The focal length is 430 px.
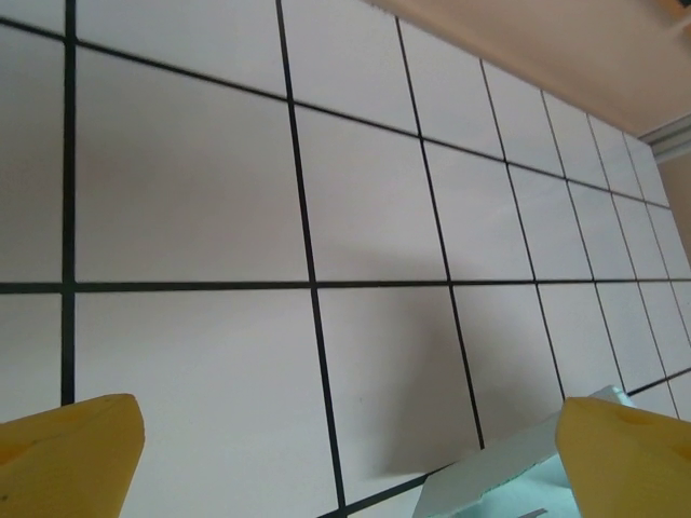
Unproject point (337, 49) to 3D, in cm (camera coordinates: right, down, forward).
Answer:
(-0.4, -13.0, 26.1)

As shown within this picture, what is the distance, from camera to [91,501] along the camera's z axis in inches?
3.05

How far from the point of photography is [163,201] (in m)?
0.173

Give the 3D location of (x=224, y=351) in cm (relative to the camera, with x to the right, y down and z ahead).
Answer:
(-4.8, 3.6, 17.1)

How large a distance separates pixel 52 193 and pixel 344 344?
0.442ft

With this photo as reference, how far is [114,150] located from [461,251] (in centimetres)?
20.5

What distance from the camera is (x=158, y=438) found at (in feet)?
0.490

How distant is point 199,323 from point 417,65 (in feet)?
0.799

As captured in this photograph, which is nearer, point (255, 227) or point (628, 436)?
point (628, 436)

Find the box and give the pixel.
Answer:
[502, 486]

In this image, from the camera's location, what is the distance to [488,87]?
36.2cm

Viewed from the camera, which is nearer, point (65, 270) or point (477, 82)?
point (65, 270)

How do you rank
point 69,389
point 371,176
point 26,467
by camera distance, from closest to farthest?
1. point 26,467
2. point 69,389
3. point 371,176

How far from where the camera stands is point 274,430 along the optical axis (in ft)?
0.573

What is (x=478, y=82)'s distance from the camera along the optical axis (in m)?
0.354

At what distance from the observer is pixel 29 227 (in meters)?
0.144

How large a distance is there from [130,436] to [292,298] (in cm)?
11.0

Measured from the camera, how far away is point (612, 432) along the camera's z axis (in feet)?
0.251
